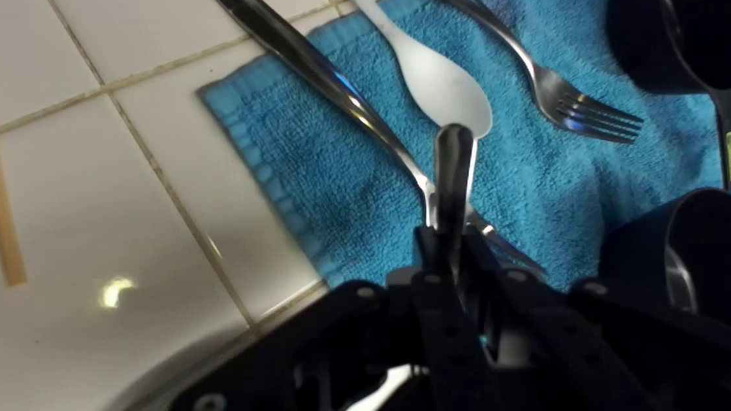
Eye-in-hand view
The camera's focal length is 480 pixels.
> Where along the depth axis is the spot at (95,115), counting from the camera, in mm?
185
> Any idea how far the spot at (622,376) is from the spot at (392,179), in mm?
145
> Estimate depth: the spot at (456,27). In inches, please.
10
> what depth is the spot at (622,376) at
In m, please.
0.08
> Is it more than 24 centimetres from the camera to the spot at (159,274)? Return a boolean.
false
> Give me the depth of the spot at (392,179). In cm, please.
22
